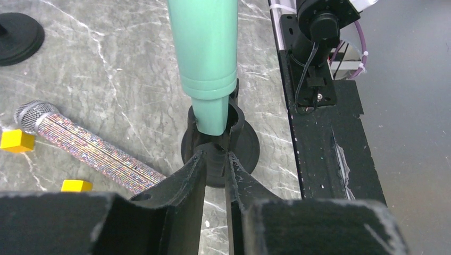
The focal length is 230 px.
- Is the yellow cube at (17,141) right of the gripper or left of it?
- Left.
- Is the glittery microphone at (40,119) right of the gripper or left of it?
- Left.
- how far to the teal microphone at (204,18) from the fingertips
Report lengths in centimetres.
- 8.2 centimetres.
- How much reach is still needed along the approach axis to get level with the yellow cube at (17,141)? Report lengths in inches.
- 3.9 inches.
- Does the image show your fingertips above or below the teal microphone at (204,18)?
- Below.
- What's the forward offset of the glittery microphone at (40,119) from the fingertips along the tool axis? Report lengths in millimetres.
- 119 millimetres.
